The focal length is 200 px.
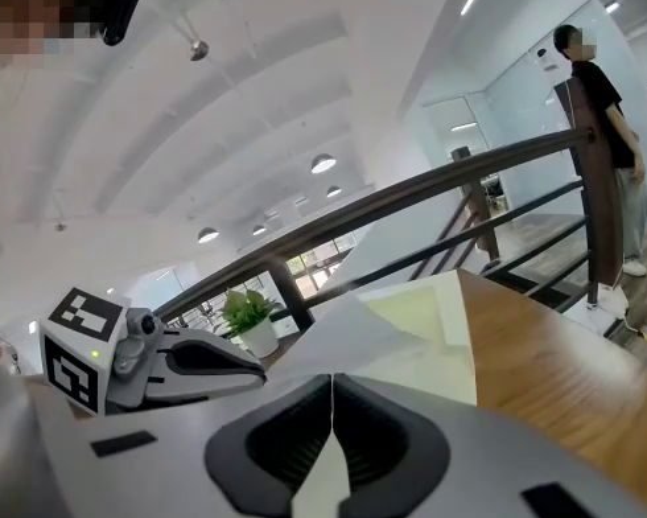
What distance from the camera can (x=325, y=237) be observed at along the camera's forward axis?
2.009ft

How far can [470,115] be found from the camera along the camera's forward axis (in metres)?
2.59

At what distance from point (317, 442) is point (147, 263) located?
5.80 meters

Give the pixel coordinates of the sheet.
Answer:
(347,333)

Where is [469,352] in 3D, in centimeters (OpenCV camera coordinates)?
(16.7, 10.4, 18.1)

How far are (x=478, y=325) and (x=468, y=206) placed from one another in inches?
86.06

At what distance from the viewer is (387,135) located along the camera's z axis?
3368 millimetres

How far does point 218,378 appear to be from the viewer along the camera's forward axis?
143mm

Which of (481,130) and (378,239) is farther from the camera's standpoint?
(481,130)

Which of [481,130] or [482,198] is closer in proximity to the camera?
[482,198]

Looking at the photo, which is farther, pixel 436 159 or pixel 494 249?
pixel 436 159

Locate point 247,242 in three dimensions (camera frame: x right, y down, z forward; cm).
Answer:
(-243.7, -55.2, 625.3)

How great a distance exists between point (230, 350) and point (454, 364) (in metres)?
0.28

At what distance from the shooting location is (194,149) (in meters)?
3.18

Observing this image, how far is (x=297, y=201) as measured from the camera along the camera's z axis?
5.95 m

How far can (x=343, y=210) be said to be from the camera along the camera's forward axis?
23.27 inches

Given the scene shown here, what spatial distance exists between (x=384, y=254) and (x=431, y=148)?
203.6 centimetres

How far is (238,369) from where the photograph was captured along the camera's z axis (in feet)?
0.52

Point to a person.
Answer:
(606,93)
